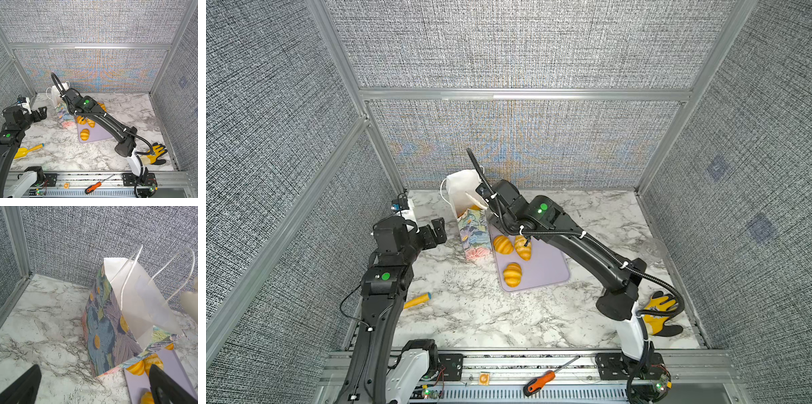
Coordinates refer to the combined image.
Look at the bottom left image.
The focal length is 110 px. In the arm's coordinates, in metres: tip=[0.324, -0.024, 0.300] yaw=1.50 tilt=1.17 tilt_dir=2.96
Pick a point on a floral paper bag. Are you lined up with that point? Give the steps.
Floral paper bag: at (103, 326)
Spot straight below the gripper: (65, 395)
Offset right in the image ≈ 0.060 m
Offset up in the image ≈ 0.119 m
Image right, in the arm's axes = (cos(yaw), sin(yaw)) = (cos(1.50), sin(1.50)) = (0.071, 0.997)
Image up, in the arm's axes = (-sin(yaw), cos(yaw)) = (-0.997, 0.071)
Move = offset right × image right + offset up × image up = 0.060 × (0.071, 0.997) + 0.119 × (-0.997, 0.071) = (-0.114, 0.068) m
Goal = tip + move = (0.324, -0.024) + (-0.114, 0.068) = (0.210, 0.044) m
Length of the move = √((-0.114)² + 0.068²) = 0.133 m
Lined up (within 0.02 m)? 0.133 ≥ 0.02, so no
